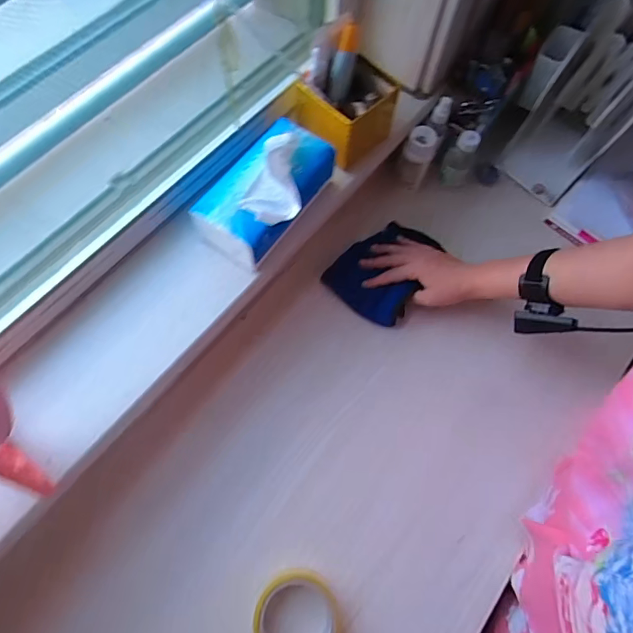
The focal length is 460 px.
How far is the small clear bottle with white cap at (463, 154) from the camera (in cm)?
75.3
